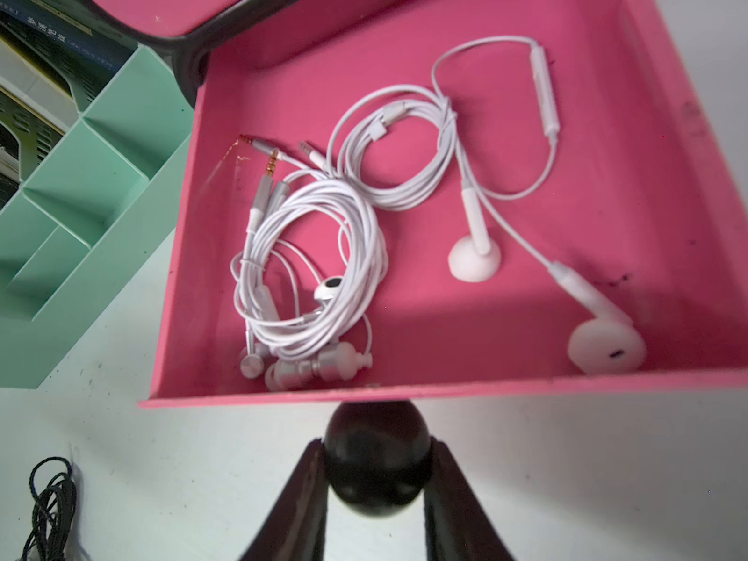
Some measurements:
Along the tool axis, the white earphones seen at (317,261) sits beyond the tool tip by 7 centimetres.
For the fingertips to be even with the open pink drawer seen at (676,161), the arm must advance 2 centimetres.
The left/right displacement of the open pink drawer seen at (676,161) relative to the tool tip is 7 centimetres right.
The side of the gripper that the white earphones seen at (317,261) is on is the left.
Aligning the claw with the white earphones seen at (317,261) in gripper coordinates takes 2 centimetres left and 3 centimetres up.
